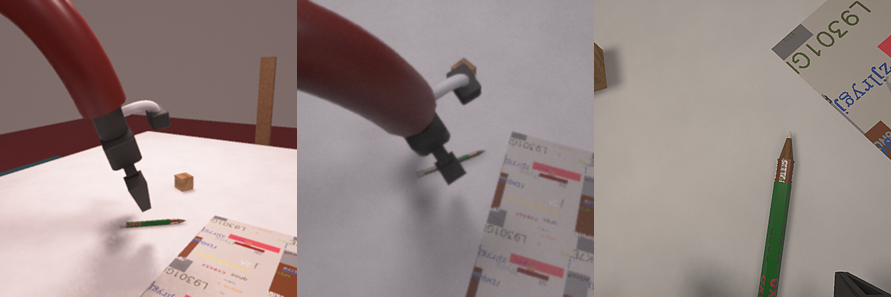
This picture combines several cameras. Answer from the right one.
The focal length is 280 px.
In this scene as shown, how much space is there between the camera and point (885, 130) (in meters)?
0.163

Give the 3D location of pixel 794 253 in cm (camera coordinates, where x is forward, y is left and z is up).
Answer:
(15.4, -2.7, -5.6)

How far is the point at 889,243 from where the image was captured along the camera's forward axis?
0.152 m

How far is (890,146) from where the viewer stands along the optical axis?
0.527 feet

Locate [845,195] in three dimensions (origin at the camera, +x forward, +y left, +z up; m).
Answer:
(0.158, -0.054, -0.025)

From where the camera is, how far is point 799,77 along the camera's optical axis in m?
0.173

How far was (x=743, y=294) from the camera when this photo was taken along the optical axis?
0.152 meters

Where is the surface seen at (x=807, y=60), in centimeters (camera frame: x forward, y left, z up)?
(17.4, -3.8, 5.3)

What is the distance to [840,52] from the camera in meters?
0.173

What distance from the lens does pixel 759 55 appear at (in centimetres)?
17.8

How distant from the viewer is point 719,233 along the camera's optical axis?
0.159 meters

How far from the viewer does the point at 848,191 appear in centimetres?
15.8
